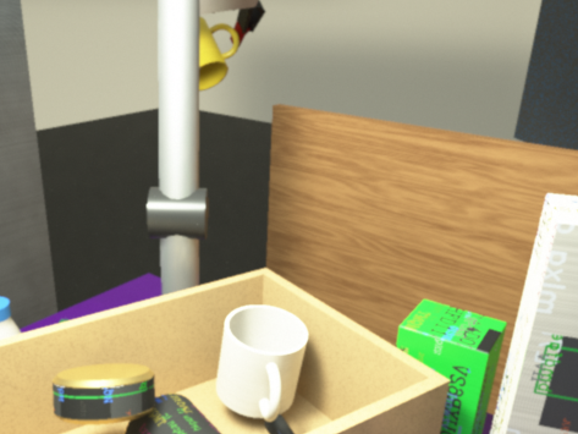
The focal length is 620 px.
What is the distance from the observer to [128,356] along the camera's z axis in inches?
24.17

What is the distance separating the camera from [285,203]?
1184mm

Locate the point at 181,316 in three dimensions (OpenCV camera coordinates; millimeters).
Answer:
(-113, 104, 640)

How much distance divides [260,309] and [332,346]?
0.083m

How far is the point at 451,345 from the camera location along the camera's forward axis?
0.537 metres

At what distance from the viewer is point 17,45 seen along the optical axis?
0.995m

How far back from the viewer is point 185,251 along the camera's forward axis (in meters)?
0.673

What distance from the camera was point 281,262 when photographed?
1226 millimetres

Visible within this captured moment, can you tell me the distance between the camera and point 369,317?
113.7 cm

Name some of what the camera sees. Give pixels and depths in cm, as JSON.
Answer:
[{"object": "can", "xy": [104, 394], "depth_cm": 47.0}, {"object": "mug", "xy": [260, 368], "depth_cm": 57.6}]

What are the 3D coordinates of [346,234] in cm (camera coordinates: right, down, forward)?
(10.1, 3.2, 112.1)

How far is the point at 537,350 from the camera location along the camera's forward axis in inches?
14.67
